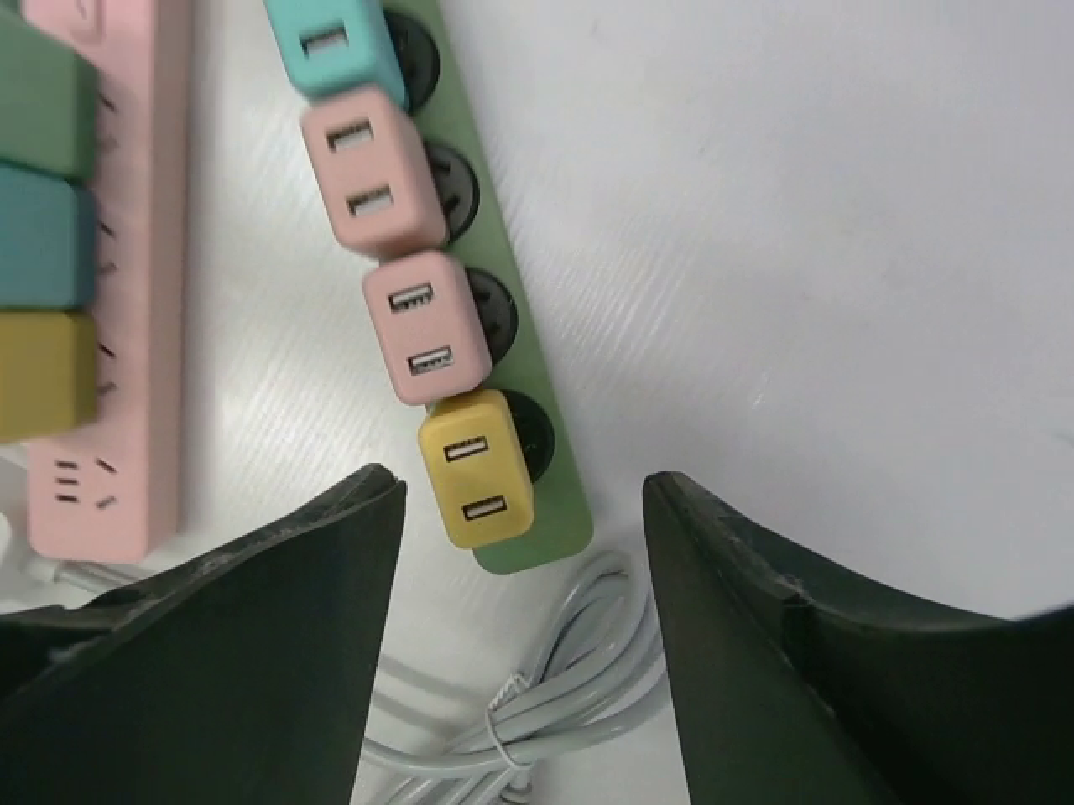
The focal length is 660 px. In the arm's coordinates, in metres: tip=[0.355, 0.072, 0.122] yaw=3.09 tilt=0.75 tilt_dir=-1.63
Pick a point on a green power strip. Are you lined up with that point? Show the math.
Green power strip: pixel (561, 532)
Where the gripper would land if lowered vertically: (522, 442)
Offset right in the picture ≈ 0.013 m
Offset up in the picture ≈ -0.040 m
Picture right, in the arm's axes = (cos(yaw), sin(yaw)) = (cos(3.09), sin(3.09)) = (-0.999, 0.052)
Picture up, in the arm's axes = (-sin(yaw), cos(yaw)) = (-0.052, -0.999)
Move = offset right × picture right + offset up × picture up = 0.013 × (-0.999, 0.052) + (-0.040) × (-0.052, -0.999) = (-0.011, 0.041) m
New position = tip + move = (0.355, 0.072) + (-0.011, 0.041) = (0.344, 0.113) m
Length of the move = √((-0.011)² + 0.041²) = 0.042 m
Lined up (within 0.02 m)? 0.042 ≥ 0.02, so no
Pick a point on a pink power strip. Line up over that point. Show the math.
Pink power strip: pixel (106, 477)
Where the gripper would land if lowered vertically: (522, 442)
Offset right in the picture ≈ -0.150 m
Offset up in the picture ≈ -0.022 m
Picture right, in the arm's axes = (cos(yaw), sin(yaw)) = (cos(3.09), sin(3.09)) = (-0.999, 0.052)
Picture up, in the arm's axes = (-sin(yaw), cos(yaw)) = (-0.052, -0.999)
Move = offset right × picture right + offset up × picture up = -0.150 × (-0.999, 0.052) + (-0.022) × (-0.052, -0.999) = (0.151, 0.014) m
New position = tip + move = (0.355, 0.072) + (0.151, 0.014) = (0.506, 0.086) m
Length of the move = √(0.151² + 0.014²) = 0.152 m
Lined up before moving (within 0.02 m)? 0.152 ≥ 0.02, so no
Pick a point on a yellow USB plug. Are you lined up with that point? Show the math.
Yellow USB plug: pixel (467, 436)
Where the gripper would land if lowered vertically: (522, 442)
Offset right in the picture ≈ -0.016 m
Offset up in the picture ≈ 0.003 m
Picture right, in the arm's axes = (cos(yaw), sin(yaw)) = (cos(3.09), sin(3.09)) = (-0.999, 0.052)
Picture up, in the arm's axes = (-sin(yaw), cos(yaw)) = (-0.052, -0.999)
Move = offset right × picture right + offset up × picture up = -0.016 × (-0.999, 0.052) + 0.003 × (-0.052, -0.999) = (0.016, -0.004) m
New position = tip + move = (0.355, 0.072) + (0.016, -0.004) = (0.371, 0.068) m
Length of the move = √(0.016² + (-0.004)²) = 0.016 m
Lined up (within 0.02 m)? 0.016 < 0.02, so yes
